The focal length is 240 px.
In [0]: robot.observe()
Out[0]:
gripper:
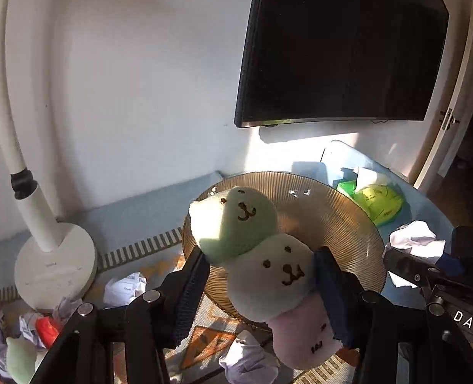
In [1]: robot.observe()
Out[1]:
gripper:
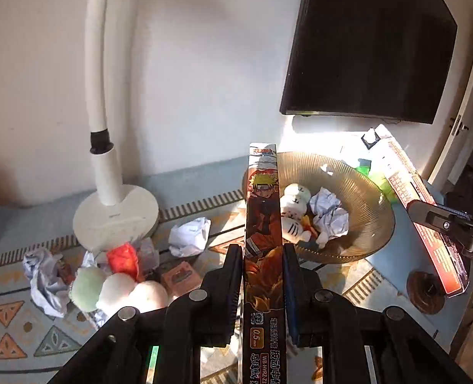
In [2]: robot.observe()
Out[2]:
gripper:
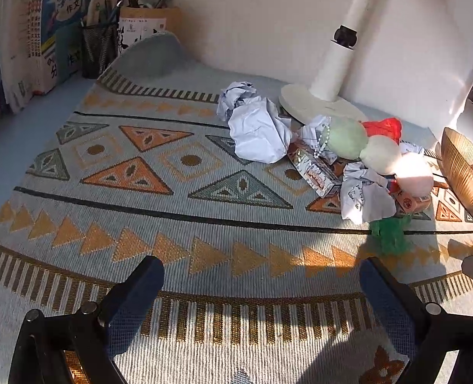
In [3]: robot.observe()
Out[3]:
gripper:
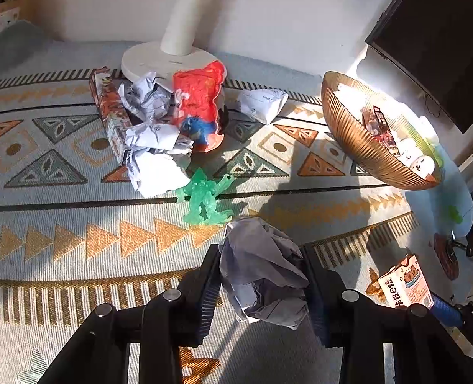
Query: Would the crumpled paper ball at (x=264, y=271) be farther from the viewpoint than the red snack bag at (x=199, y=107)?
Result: no
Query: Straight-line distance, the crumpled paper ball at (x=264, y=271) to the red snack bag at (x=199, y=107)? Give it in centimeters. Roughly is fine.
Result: 15
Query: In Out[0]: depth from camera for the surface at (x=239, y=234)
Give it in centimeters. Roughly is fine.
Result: 11
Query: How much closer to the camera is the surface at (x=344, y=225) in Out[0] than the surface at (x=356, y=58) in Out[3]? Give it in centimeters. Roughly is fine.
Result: 11
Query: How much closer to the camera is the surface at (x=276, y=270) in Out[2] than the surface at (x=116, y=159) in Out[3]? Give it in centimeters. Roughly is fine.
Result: 3
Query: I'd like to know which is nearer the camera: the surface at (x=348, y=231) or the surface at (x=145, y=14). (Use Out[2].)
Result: surface at (x=348, y=231)
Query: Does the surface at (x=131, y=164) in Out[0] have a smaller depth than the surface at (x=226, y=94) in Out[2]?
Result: no
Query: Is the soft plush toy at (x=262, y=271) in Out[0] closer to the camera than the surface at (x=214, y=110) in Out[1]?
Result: yes
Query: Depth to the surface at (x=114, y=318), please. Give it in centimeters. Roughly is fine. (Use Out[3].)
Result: 7
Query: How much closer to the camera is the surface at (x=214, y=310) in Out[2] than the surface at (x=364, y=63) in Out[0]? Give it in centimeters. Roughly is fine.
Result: 23
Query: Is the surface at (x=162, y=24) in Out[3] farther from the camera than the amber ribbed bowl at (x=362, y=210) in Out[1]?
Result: no
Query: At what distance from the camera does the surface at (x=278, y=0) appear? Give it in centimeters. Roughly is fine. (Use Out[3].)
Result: 31
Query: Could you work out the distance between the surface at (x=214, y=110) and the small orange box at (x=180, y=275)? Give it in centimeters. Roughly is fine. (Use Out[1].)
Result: 31
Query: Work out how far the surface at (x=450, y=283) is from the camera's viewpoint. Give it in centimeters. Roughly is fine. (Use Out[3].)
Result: 24
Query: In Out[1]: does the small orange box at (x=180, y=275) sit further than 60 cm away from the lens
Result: no
